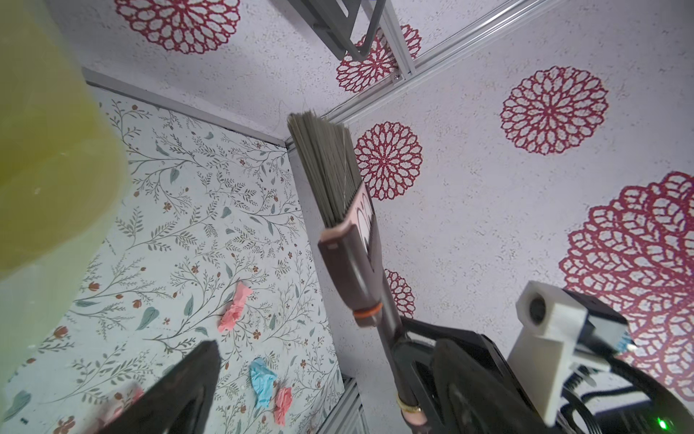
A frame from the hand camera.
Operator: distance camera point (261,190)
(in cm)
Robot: Approx. 63.7 cm
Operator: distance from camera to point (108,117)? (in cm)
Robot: Approx. 39.2 cm
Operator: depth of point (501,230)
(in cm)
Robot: Approx. 55.9 cm
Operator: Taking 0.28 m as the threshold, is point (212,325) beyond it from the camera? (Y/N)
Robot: Y
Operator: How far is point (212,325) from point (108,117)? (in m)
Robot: Approx. 0.366 m
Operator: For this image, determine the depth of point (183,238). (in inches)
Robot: Approx. 17.3 in
